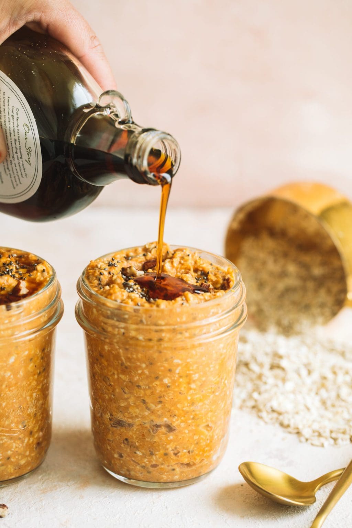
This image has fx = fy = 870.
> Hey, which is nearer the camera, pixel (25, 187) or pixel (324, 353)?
Pixel (25, 187) is closer.
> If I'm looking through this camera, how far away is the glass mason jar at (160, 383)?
Estimated at 392 mm.
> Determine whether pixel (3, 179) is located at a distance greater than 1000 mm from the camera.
No.
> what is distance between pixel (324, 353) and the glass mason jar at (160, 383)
It comes to 190 mm.
